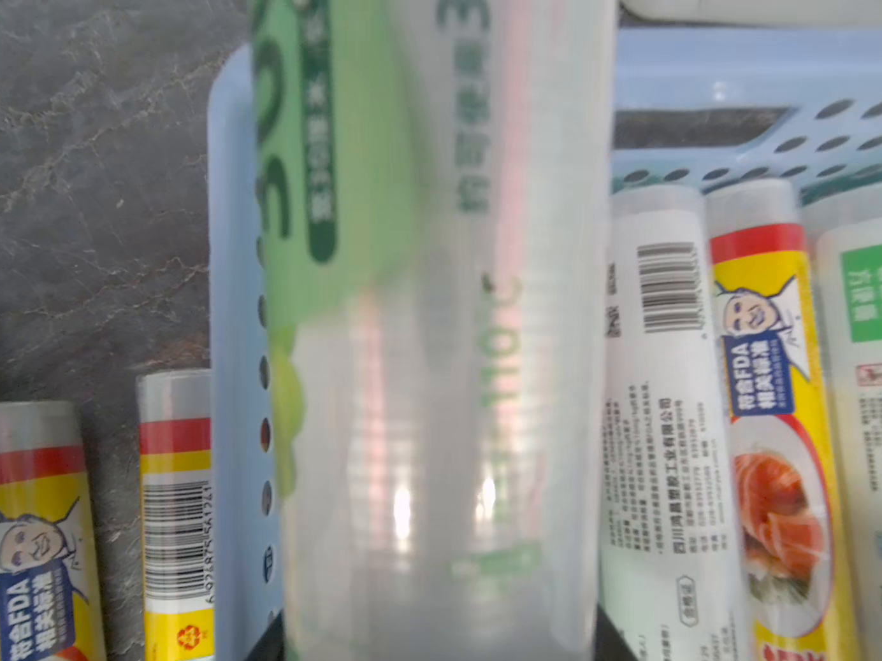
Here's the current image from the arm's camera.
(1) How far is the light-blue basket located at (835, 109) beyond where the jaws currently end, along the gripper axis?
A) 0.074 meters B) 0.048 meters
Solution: A
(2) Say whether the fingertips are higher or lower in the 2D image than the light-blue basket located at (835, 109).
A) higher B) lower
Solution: B
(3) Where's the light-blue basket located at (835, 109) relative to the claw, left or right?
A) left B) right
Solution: B
